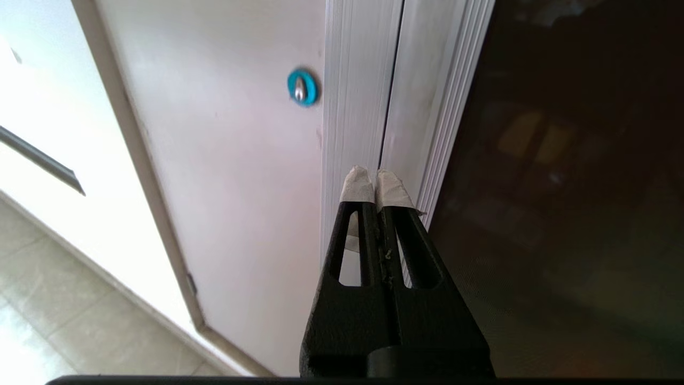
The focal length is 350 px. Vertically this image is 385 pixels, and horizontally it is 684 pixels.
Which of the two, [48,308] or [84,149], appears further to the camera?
[48,308]

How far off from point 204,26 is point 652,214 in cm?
56.3

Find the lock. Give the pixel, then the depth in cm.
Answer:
(302,88), 45.6 cm

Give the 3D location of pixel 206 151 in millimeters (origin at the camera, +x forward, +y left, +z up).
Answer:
(678, 262, 80)

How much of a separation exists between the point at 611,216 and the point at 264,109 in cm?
44.4

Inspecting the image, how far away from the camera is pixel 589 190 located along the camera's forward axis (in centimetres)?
28.0

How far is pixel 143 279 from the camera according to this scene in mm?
1298

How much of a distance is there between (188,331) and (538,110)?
142.3cm

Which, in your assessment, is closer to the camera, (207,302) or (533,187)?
(533,187)

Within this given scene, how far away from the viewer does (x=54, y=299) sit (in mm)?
1549

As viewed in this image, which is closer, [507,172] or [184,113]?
[507,172]

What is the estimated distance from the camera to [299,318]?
2.761 feet

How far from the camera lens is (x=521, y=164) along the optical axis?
29.6cm

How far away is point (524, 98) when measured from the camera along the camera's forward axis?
26.8 cm

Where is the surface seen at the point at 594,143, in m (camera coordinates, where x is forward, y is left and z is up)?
(0.263, -0.193, 0.038)

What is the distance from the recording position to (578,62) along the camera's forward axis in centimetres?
24.3

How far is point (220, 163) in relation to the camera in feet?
2.206

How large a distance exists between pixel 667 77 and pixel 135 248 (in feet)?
4.348
